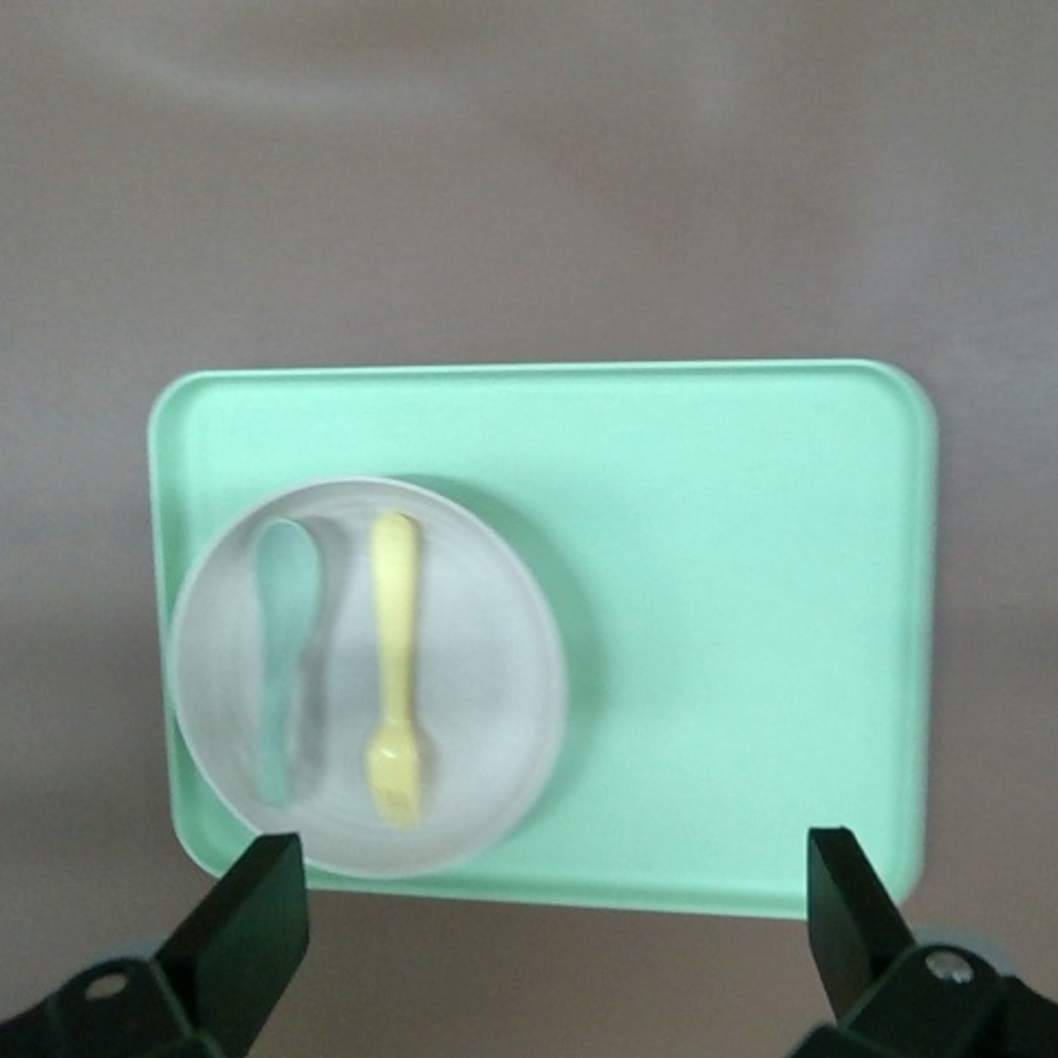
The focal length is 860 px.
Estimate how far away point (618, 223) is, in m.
0.39
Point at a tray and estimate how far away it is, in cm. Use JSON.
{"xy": [719, 523], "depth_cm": 40.0}
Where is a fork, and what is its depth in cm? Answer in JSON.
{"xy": [391, 754], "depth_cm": 42.0}
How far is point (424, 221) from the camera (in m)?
0.40
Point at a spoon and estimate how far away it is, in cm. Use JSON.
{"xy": [287, 552], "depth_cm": 40.8}
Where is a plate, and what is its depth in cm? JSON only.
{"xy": [488, 638], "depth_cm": 41.8}
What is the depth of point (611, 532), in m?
0.41
